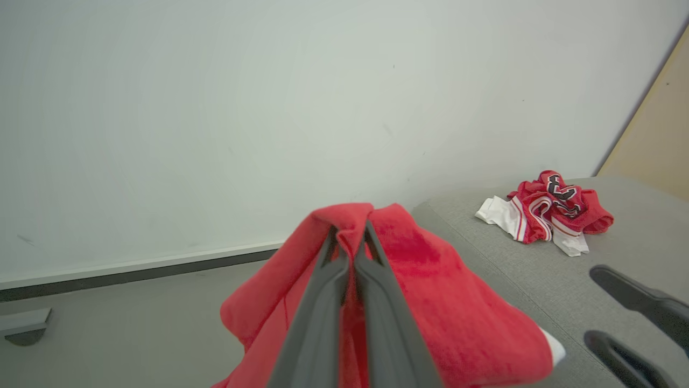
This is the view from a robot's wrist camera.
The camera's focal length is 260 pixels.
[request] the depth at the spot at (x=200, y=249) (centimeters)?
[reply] ~74.9 centimeters
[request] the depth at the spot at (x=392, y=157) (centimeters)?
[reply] ~83.4 centimeters
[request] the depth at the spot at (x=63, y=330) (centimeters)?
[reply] ~57.6 centimeters
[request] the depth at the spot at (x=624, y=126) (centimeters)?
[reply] ~128.4 centimeters
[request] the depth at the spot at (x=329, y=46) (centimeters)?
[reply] ~59.6 centimeters
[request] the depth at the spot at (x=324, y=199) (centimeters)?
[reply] ~81.9 centimeters
